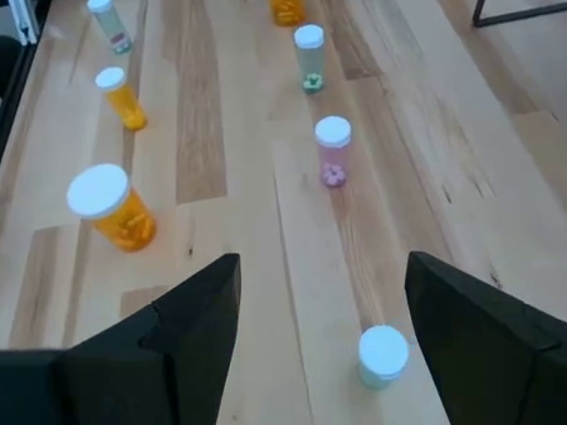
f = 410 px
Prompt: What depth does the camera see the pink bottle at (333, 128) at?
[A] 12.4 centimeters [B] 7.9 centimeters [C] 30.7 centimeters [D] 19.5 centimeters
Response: C

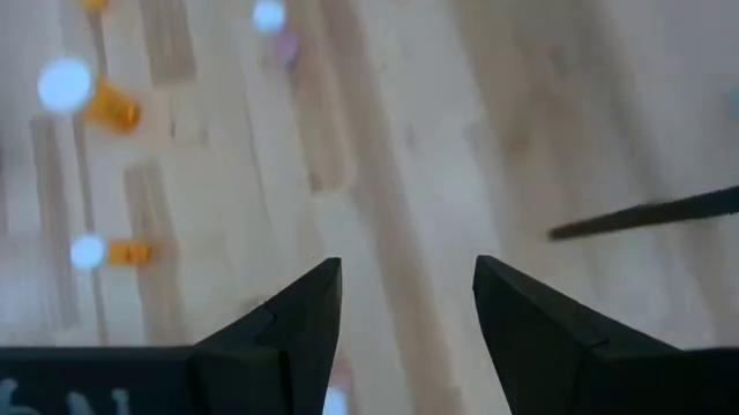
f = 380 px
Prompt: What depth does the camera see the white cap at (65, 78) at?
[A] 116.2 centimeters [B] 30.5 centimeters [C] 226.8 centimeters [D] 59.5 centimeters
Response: B

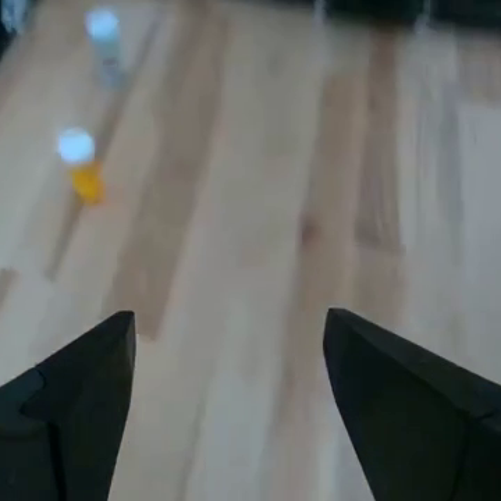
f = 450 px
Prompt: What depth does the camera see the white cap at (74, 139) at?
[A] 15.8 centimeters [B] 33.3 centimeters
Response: B

